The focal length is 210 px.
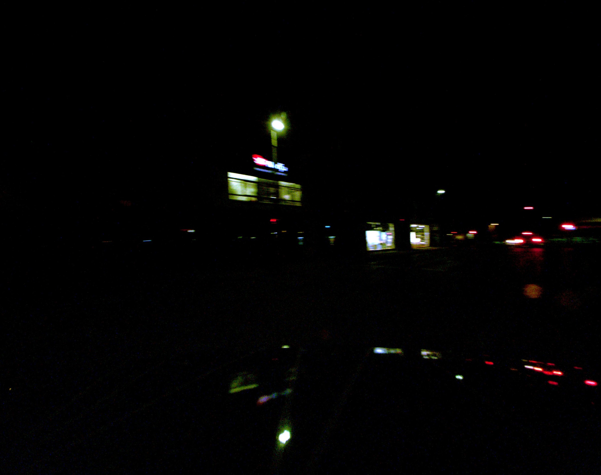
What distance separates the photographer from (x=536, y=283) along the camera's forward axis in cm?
705

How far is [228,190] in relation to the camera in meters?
13.8

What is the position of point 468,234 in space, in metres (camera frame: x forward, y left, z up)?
(56.30, -44.53, 1.48)

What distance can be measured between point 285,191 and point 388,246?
17.2 metres

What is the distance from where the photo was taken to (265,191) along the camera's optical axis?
15.7 m

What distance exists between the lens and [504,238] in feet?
238

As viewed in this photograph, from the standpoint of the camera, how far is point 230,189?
45.9 feet

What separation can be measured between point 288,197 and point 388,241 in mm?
17178

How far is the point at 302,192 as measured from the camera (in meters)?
17.7

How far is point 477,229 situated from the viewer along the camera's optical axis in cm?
5433

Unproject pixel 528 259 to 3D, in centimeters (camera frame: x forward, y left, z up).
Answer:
(1393, -1496, -127)

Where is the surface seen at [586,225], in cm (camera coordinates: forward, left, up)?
(3991, -5384, 266)

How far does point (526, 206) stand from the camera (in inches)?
1372

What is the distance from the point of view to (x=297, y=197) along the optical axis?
1736 centimetres
